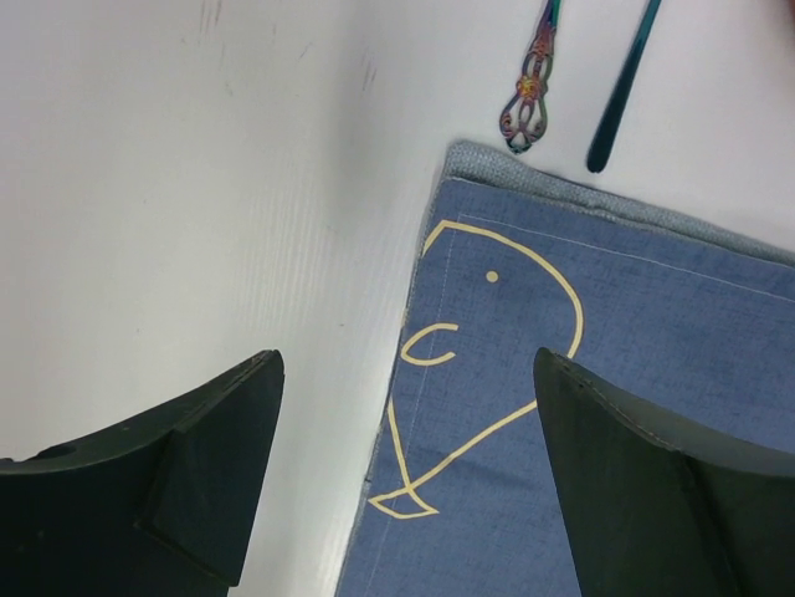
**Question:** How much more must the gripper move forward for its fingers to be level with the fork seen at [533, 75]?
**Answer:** Close to 176 mm.

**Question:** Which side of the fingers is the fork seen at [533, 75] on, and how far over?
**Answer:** It comes to 66 mm to the right.

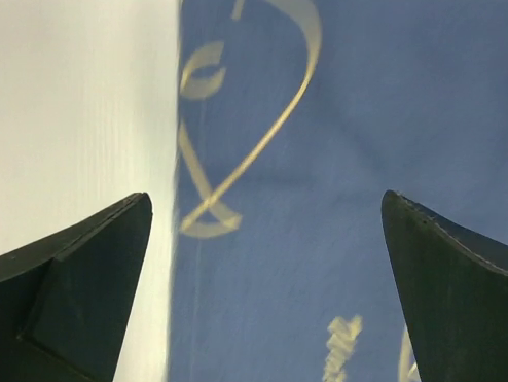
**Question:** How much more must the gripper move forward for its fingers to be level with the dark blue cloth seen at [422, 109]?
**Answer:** Close to 157 mm.

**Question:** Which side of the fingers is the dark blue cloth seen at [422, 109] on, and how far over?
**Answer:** It comes to 128 mm to the right.

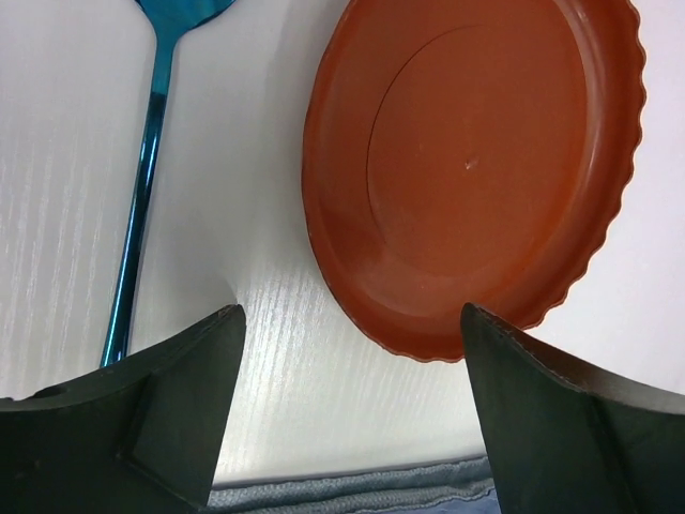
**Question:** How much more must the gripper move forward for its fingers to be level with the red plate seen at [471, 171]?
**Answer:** Close to 64 mm.

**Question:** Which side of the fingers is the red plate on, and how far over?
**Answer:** It comes to 52 mm to the right.

